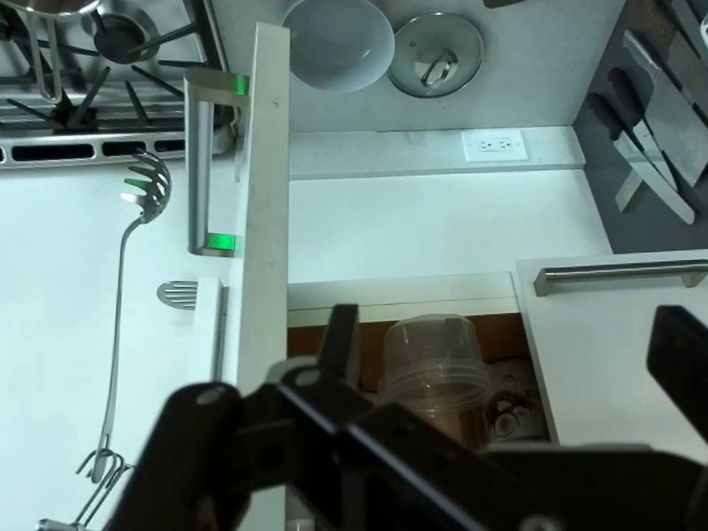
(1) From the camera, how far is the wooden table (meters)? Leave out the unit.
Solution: not in frame
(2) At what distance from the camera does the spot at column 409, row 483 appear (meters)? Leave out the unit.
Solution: 0.080
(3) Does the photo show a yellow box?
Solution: no
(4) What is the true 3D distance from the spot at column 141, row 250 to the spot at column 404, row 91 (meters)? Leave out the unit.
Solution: 0.542
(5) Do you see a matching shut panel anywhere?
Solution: yes
